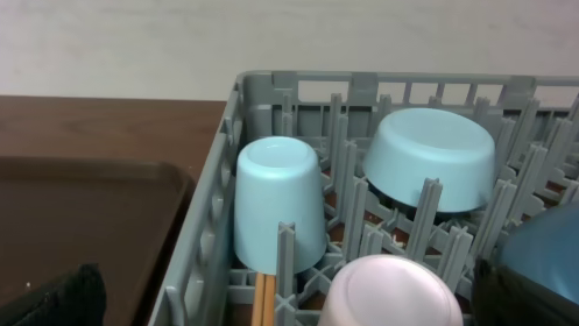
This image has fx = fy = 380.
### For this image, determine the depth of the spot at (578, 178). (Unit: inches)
15.6 inches

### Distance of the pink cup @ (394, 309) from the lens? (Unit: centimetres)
15.8 centimetres

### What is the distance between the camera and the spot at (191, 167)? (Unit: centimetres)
44.8 centimetres

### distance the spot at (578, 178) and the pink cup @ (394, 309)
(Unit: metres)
0.351 metres

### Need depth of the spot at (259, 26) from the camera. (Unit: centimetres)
55.2 centimetres

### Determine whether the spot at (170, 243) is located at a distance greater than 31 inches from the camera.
No

